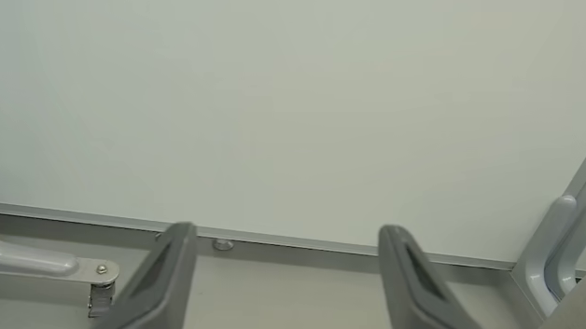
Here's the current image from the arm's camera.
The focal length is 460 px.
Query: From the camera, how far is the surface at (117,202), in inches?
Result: 29.6 in
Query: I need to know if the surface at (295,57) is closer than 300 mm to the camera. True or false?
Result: false
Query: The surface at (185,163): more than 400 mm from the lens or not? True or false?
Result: true
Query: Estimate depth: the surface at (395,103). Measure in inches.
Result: 28.3 in
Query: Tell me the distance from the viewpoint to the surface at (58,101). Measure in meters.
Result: 0.667 m
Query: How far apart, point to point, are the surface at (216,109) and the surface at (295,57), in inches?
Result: 5.4 in
